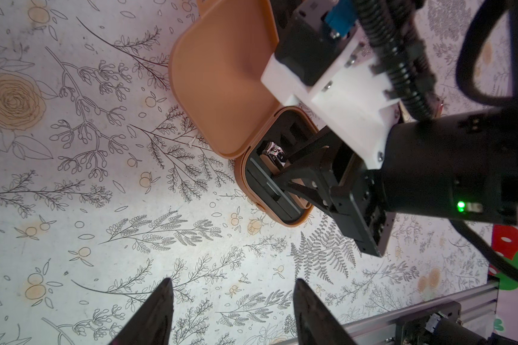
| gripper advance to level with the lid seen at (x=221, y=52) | 4.7 in |
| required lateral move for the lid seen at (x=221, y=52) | left |
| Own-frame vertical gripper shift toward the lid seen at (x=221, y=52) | up |
